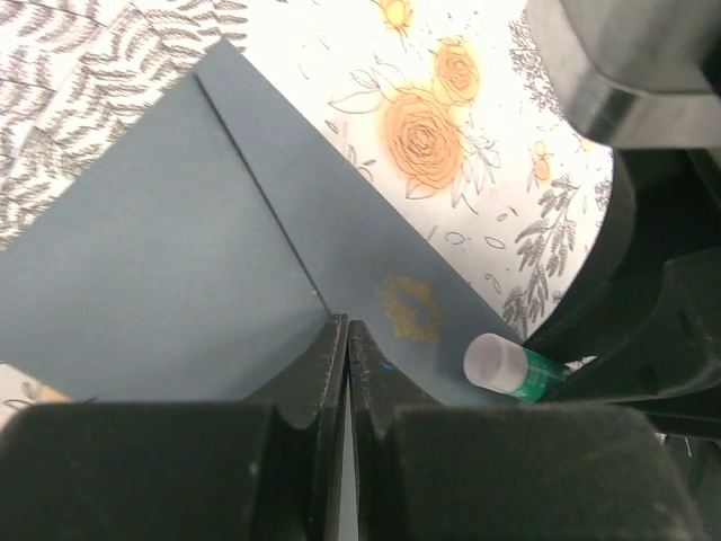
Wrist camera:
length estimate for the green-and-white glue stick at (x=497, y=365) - 3 centimetres.
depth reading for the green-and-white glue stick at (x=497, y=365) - 16 centimetres.
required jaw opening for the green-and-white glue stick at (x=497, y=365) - 2 centimetres.
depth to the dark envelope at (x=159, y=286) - 12 centimetres.
